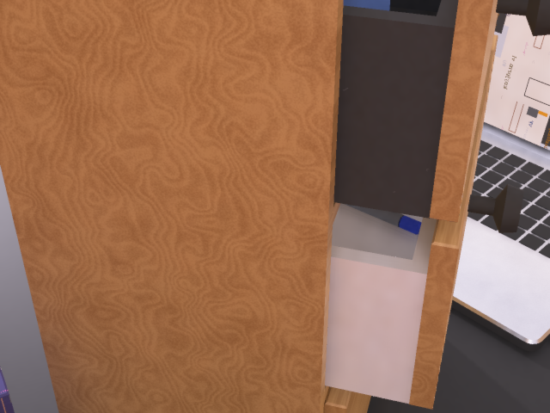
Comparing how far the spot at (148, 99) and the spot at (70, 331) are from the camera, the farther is the spot at (70, 331).
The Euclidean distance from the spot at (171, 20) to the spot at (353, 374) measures 20.8 cm.
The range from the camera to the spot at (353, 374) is 44.1 cm.
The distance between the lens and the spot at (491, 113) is 85.6 cm.
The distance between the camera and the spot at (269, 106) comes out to 34.0 cm.
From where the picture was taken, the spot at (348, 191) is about 37.3 cm away.
